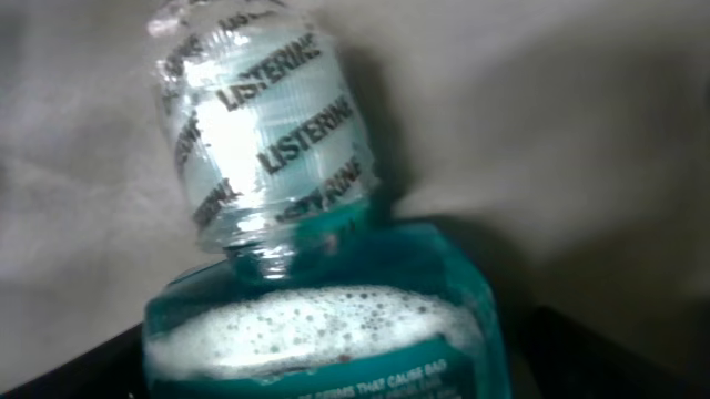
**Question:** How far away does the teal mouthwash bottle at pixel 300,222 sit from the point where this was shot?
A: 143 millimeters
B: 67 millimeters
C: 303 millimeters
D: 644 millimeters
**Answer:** B

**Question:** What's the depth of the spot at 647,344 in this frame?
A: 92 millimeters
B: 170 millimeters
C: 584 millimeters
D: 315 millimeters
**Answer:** A

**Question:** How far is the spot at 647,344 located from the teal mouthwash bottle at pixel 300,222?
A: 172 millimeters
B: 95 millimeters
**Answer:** B

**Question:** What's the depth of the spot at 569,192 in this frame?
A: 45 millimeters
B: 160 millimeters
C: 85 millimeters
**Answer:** C

